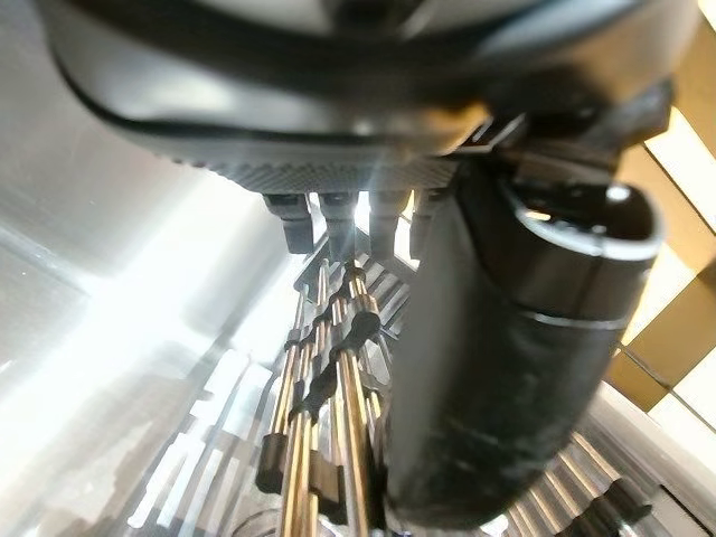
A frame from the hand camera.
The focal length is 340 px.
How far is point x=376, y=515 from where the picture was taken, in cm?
6.8 centimeters.
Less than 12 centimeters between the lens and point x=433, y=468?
Yes.
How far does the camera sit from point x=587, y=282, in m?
0.044 meters.
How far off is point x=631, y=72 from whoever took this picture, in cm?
4.5 centimeters.
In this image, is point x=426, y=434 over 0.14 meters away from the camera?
No.
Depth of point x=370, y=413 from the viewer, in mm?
87 millimeters.
